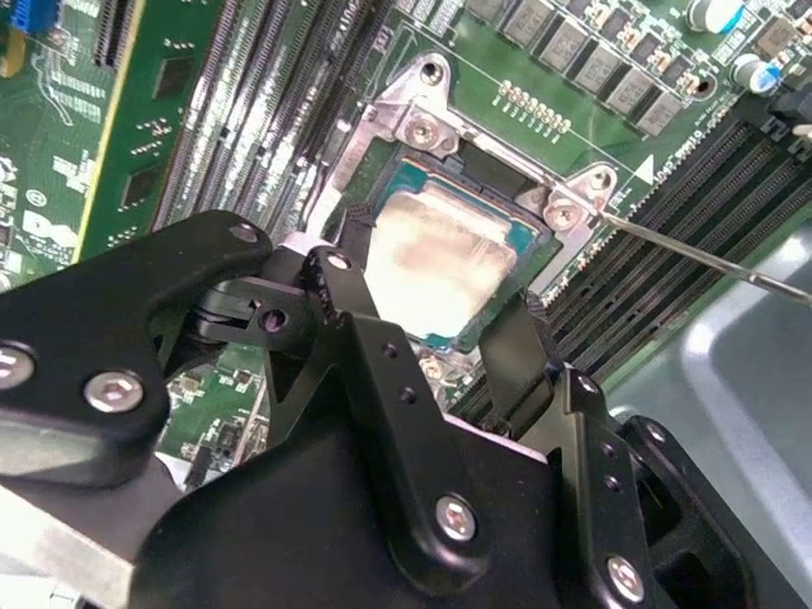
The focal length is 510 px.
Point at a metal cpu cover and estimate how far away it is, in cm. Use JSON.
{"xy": [444, 248], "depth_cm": 14.6}
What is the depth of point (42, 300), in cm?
6.5
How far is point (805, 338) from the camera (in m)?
0.141
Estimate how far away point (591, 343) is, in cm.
17.5
